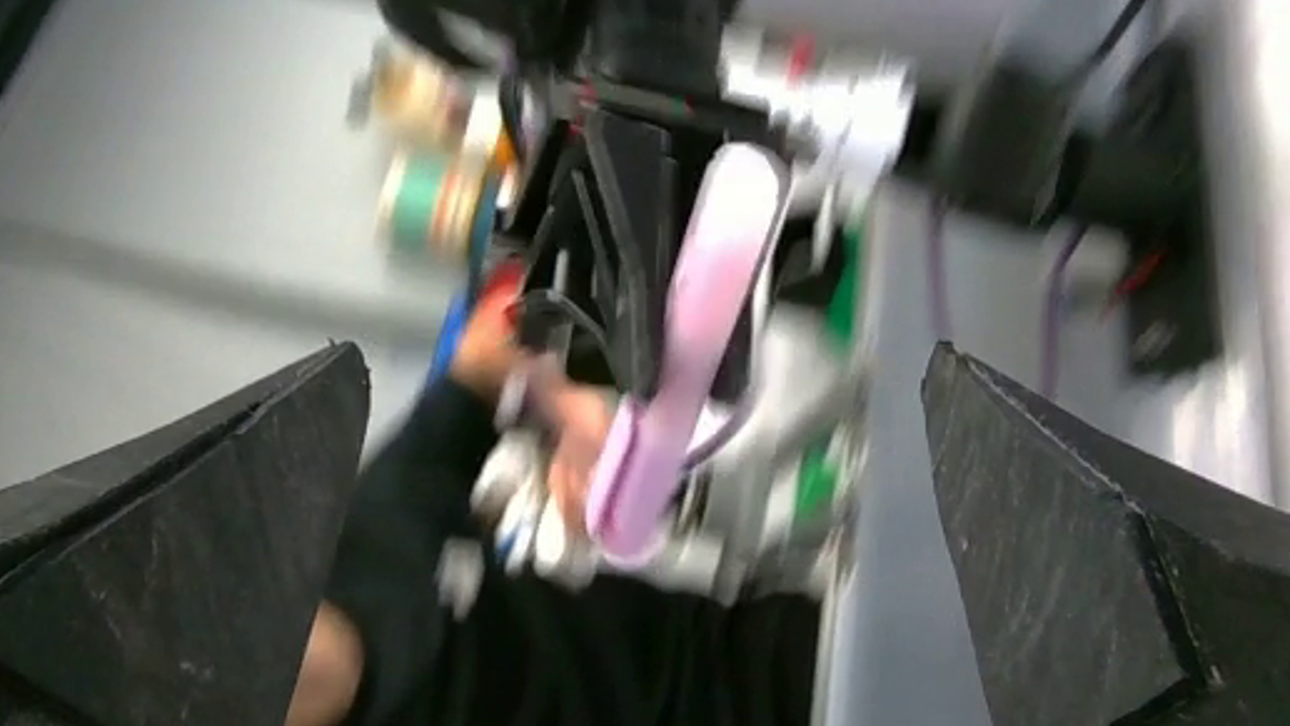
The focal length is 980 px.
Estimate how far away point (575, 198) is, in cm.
29.0
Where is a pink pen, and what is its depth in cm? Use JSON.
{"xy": [737, 218], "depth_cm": 22.6}
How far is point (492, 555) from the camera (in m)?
1.126
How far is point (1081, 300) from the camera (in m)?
0.594
